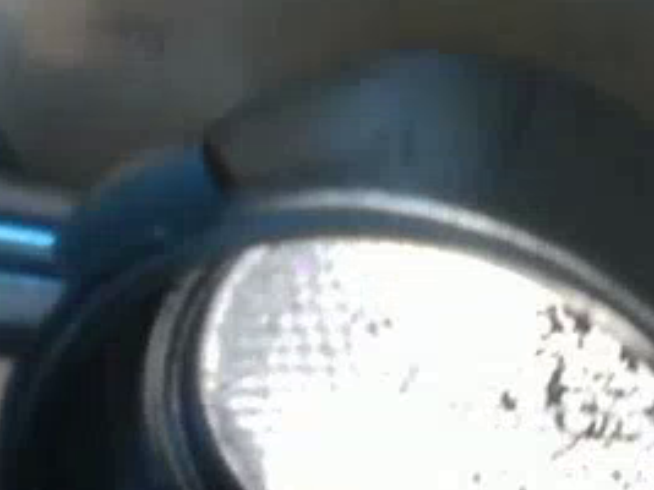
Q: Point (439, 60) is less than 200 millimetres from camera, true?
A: yep
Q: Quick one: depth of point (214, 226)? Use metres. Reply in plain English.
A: Along the camera's viewing axis, point (214, 226) is 0.099 metres out.
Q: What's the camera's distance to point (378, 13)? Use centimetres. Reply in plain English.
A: The distance between the lens and point (378, 13) is 13.2 centimetres.
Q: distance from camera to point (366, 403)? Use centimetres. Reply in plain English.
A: Point (366, 403) sits 12.7 centimetres from the camera.
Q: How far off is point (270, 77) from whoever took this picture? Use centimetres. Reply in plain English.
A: The camera is separated from point (270, 77) by 13.9 centimetres.
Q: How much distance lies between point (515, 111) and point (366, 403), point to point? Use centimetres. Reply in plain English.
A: A string stretched from point (515, 111) to point (366, 403) would measure 2.9 centimetres.
